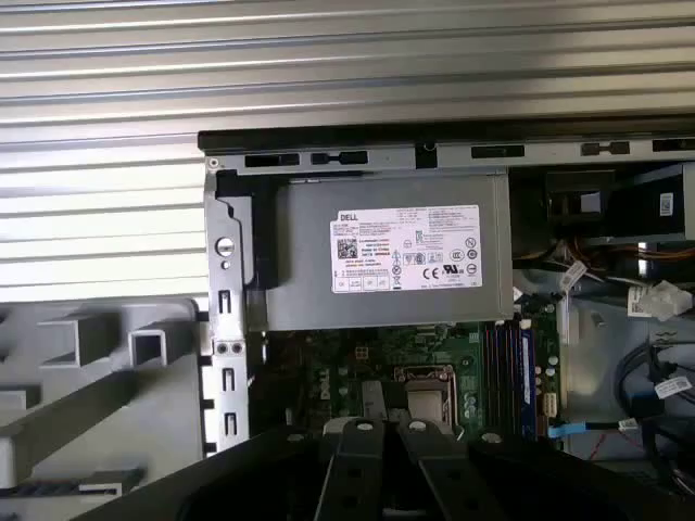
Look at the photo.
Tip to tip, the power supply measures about 117 mm.
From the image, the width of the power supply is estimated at 76 mm.
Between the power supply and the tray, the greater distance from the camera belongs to the tray.
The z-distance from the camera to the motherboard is 366 mm.
